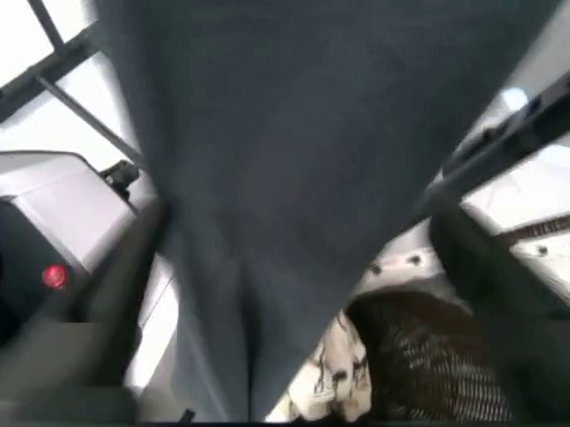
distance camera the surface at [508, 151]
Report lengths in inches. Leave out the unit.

11.0

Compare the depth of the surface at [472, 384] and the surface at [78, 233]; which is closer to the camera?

surface at [78, 233]

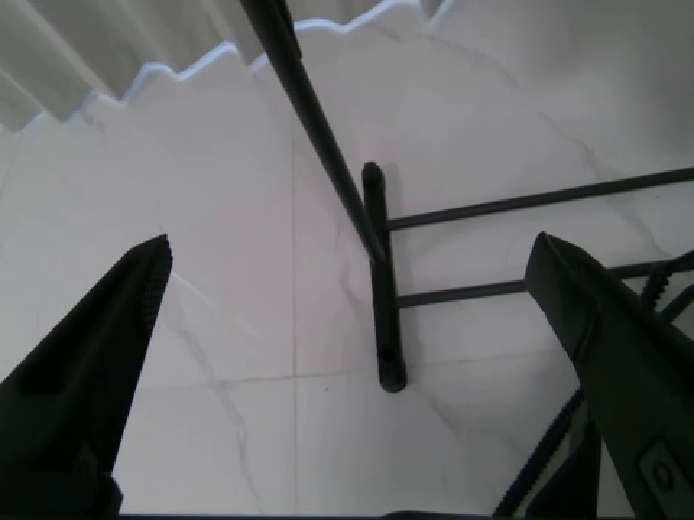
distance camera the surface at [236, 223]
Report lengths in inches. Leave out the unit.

36.0

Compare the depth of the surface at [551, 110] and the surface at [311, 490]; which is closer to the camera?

surface at [311, 490]

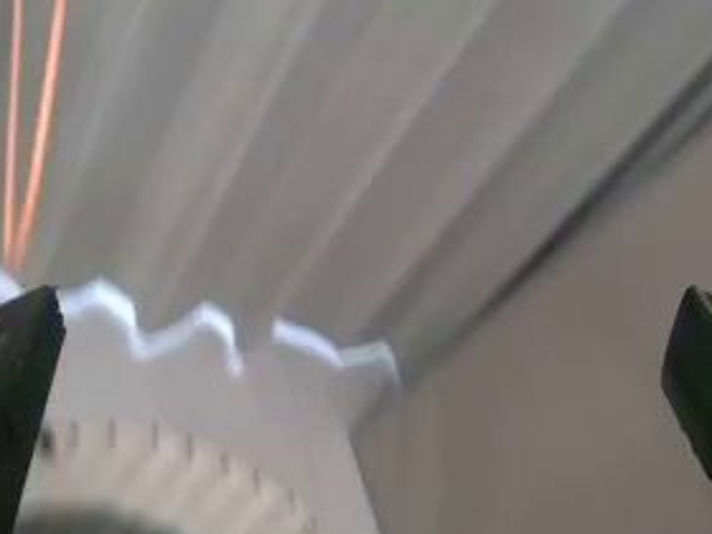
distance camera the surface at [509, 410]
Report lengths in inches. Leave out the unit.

52.5

